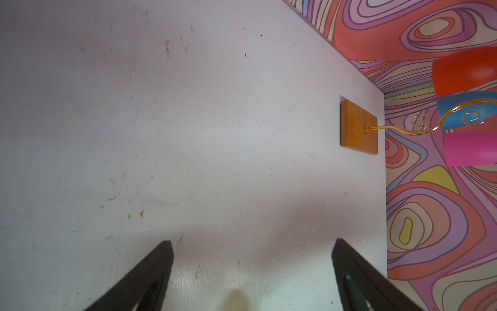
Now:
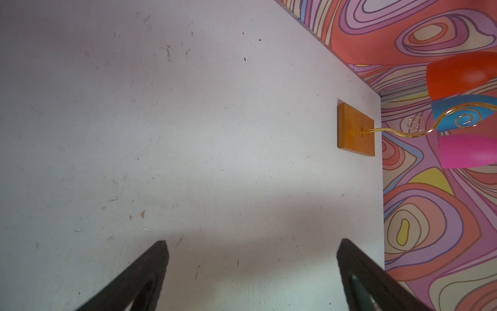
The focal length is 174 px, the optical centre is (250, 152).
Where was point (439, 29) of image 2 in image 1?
[446, 23]
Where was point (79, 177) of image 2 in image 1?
[76, 176]
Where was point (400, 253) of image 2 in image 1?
[402, 252]
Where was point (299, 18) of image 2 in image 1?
[301, 13]
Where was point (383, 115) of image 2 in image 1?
[386, 112]
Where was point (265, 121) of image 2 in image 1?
[266, 118]
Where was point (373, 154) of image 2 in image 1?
[376, 152]
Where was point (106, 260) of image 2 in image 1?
[105, 260]
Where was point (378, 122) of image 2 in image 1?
[381, 119]
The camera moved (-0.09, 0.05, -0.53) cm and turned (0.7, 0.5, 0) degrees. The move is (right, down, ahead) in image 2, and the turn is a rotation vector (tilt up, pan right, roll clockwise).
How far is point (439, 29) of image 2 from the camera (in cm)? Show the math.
Same point in image 1: (446, 23)
Lens distortion: small, but non-square pixels can throw off triangulation
Depth by eye ~ 46.0 cm
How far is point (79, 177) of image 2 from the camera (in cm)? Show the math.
Same point in image 1: (76, 176)
Lens distortion: small
Without the rotation = (76, 176) rotated by (-0.7, -0.5, 0) degrees = (73, 178)
Disparity in x = 73 - 79 = -6 px, too small to triangulate
Depth by eye ~ 18.0 cm
